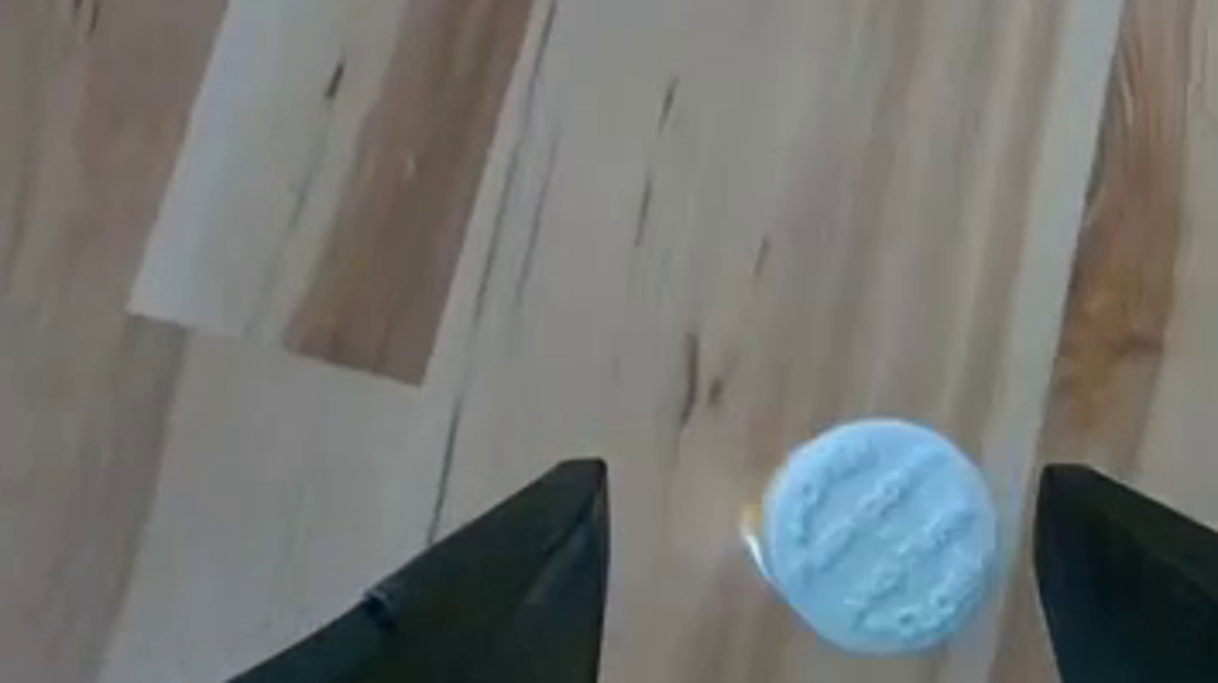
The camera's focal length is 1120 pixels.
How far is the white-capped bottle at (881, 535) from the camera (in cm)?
8.9
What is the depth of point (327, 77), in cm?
16.7
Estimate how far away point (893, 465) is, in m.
0.088
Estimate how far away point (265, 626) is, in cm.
15.5
